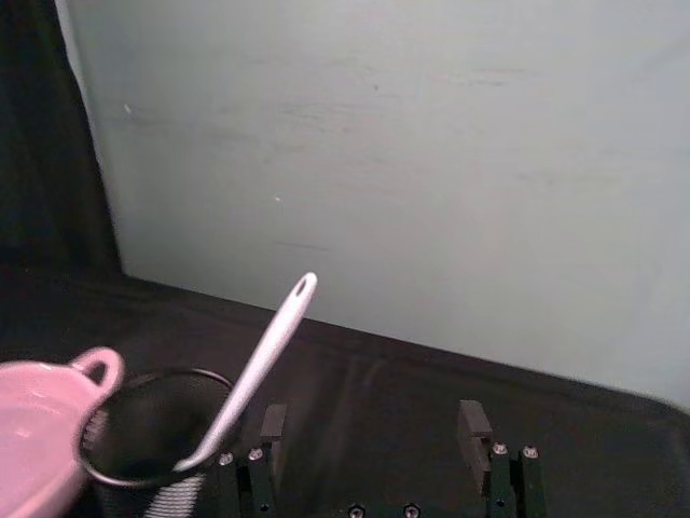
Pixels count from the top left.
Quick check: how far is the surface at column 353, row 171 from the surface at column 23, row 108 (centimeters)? around 61.5 cm
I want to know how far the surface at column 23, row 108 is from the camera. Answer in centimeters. around 76.8 cm
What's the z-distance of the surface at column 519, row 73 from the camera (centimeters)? around 59.8 cm
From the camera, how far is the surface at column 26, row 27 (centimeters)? around 72.5 cm
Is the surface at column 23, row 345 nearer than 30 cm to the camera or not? nope
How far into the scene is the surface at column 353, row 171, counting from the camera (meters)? around 0.732 m
